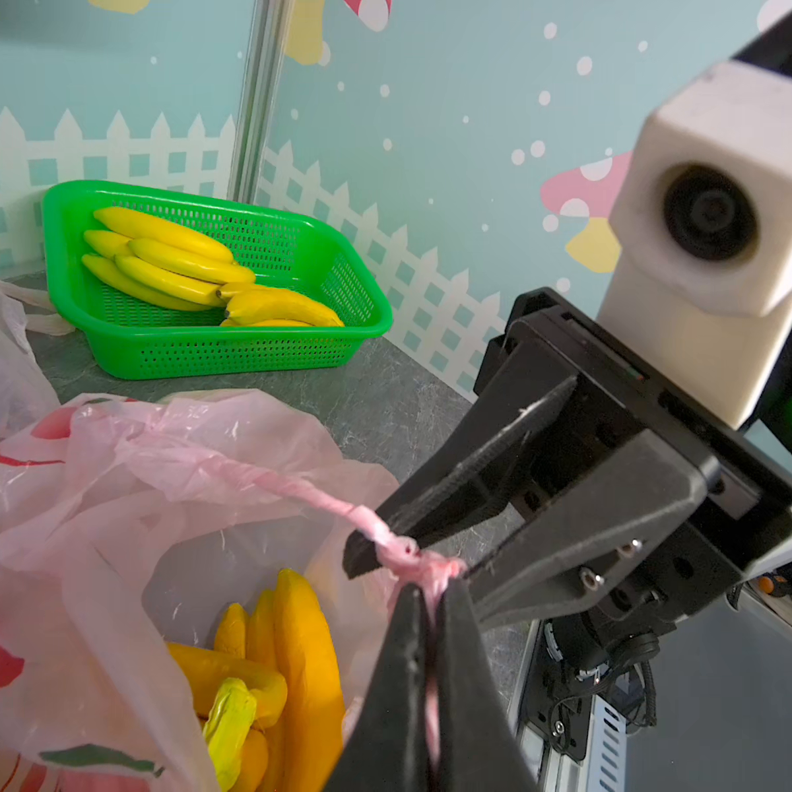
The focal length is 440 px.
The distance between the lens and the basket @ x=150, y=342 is 45.1cm.
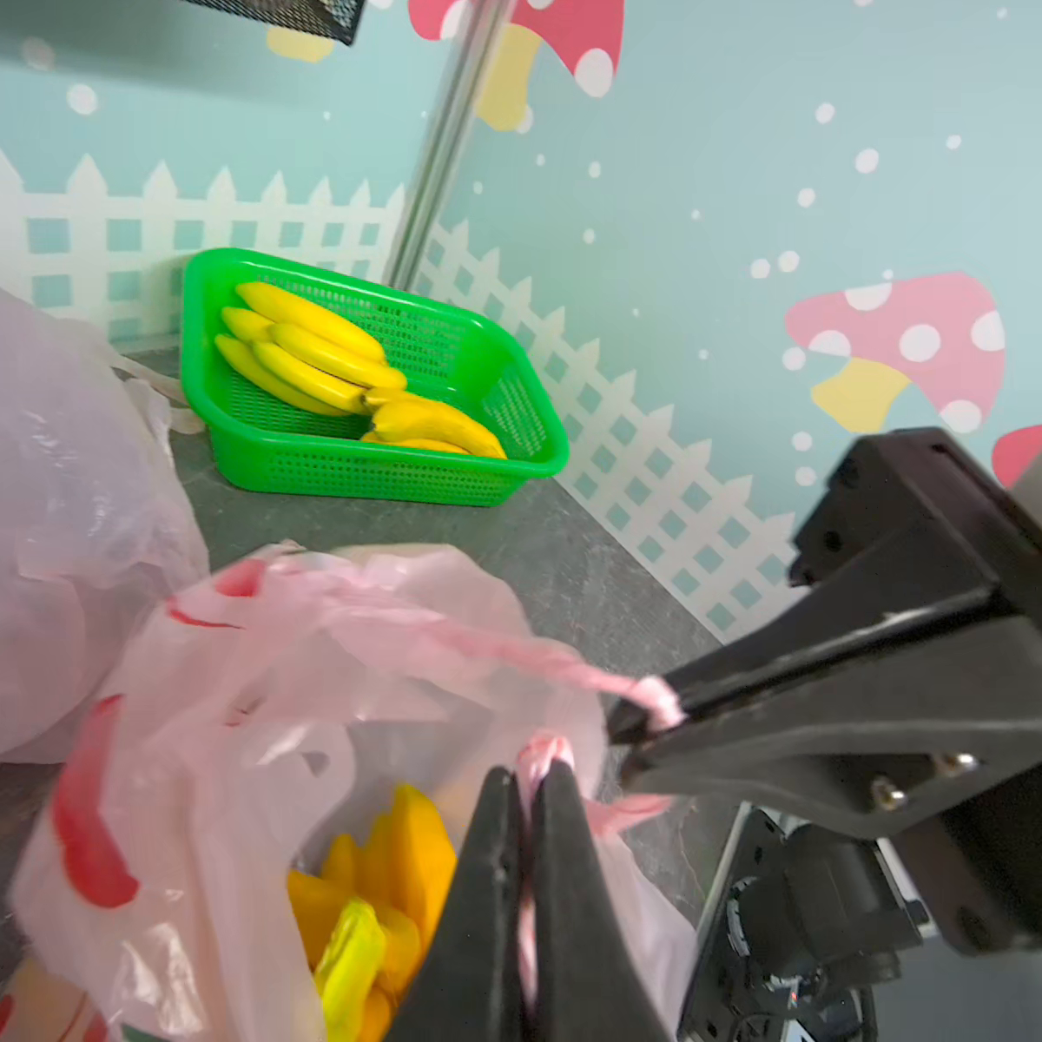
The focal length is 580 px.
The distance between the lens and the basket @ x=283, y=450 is 46.9cm.
